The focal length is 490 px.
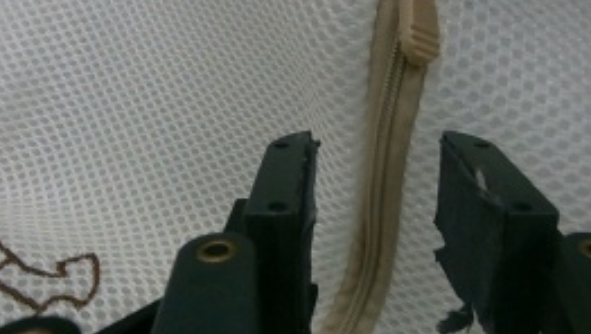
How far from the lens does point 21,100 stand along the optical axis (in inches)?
8.17

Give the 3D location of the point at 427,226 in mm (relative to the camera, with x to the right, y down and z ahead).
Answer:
(32, 14, 116)

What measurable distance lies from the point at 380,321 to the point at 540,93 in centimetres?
6.8

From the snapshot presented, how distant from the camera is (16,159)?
0.20 meters

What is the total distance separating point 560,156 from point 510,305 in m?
0.05

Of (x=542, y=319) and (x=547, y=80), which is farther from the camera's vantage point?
(x=547, y=80)

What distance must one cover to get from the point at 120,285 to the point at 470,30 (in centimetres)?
13.8

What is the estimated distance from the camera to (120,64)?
7.76 inches

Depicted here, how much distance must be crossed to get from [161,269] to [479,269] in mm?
125

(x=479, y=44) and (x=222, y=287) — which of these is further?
(x=479, y=44)

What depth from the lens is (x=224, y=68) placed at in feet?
0.58

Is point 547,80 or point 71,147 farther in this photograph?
point 71,147

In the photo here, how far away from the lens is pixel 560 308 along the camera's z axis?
66mm

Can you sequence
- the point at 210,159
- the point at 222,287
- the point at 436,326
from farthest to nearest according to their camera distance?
the point at 210,159, the point at 436,326, the point at 222,287

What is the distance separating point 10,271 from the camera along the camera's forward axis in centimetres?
16.8

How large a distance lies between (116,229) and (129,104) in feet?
0.16

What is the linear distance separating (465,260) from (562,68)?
0.243ft

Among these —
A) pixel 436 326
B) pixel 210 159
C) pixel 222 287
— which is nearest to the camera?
pixel 222 287

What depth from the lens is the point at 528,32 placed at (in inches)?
5.07

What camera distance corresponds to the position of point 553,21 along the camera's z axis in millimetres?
130

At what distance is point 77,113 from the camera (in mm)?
202

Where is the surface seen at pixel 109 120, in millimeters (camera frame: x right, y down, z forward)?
(-72, -18, 198)

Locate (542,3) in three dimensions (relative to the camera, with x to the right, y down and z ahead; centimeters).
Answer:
(7.0, -4.7, 13.1)
